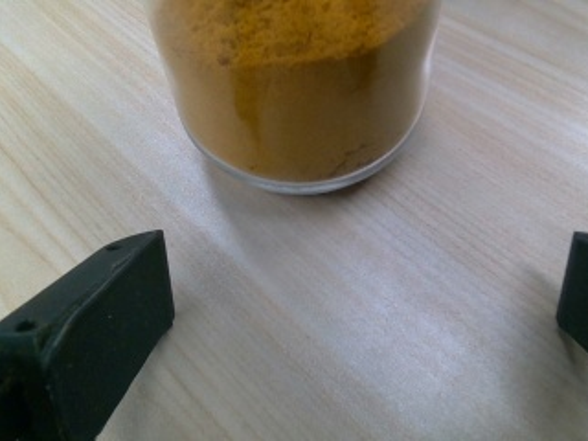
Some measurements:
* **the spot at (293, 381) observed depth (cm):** 12
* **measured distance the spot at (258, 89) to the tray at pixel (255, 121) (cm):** not in view
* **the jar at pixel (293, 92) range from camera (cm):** 10
